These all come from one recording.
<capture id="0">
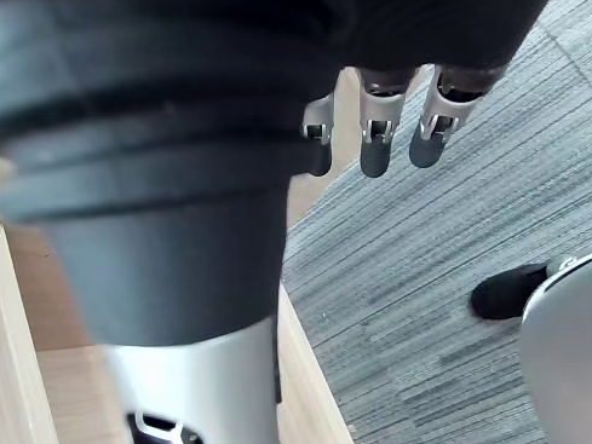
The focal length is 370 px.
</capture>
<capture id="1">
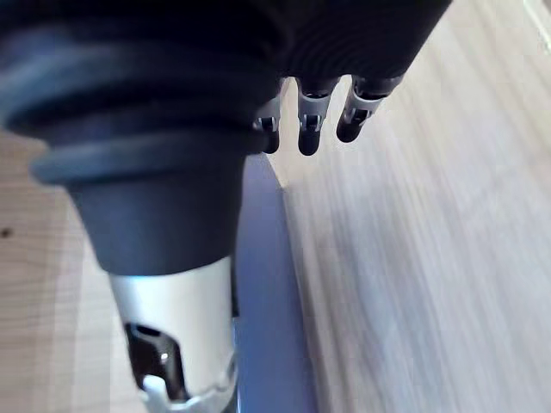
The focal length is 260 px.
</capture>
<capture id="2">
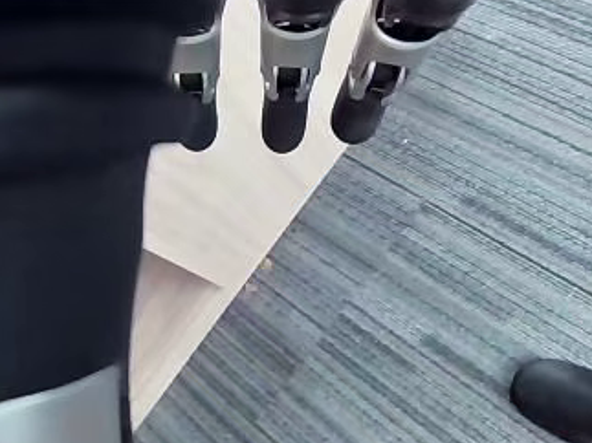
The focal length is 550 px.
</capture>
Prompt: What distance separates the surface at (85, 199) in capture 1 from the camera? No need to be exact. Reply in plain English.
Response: The range from the camera to the surface at (85, 199) in capture 1 is 0.06 m.

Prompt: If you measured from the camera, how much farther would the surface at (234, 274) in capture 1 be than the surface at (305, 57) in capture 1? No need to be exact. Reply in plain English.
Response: The depth of the surface at (234, 274) in capture 1 exceeds that of the surface at (305, 57) in capture 1 by 0.03 m.

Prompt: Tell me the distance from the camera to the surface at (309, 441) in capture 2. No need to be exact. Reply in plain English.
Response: The surface at (309, 441) in capture 2 has a depth from the camera of 0.58 m.

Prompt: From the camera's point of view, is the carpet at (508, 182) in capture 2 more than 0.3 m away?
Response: Yes

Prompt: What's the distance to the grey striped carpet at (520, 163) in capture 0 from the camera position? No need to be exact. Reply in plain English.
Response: As far as I can tell, the grey striped carpet at (520, 163) in capture 0 is 0.53 m from the camera.

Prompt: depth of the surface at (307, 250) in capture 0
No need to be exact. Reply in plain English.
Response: The surface at (307, 250) in capture 0 has a depth from the camera of 0.70 m.

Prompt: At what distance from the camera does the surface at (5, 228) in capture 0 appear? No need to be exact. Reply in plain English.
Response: The surface at (5, 228) in capture 0 has a depth from the camera of 0.37 m.

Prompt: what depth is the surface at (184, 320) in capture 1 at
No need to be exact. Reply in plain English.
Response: Along the camera's viewing axis, the surface at (184, 320) in capture 1 is 0.07 m out.

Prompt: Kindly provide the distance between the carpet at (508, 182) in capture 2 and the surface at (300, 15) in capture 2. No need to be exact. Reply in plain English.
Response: A string stretched from the carpet at (508, 182) in capture 2 to the surface at (300, 15) in capture 2 would measure 0.52 m.

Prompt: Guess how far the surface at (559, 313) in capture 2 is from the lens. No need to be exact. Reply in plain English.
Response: The camera's distance to the surface at (559, 313) in capture 2 comes out to 0.56 m.

